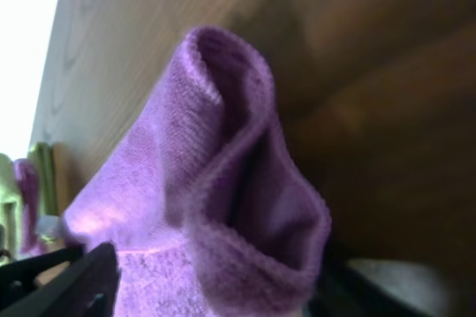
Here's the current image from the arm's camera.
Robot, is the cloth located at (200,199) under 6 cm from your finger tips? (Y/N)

Y

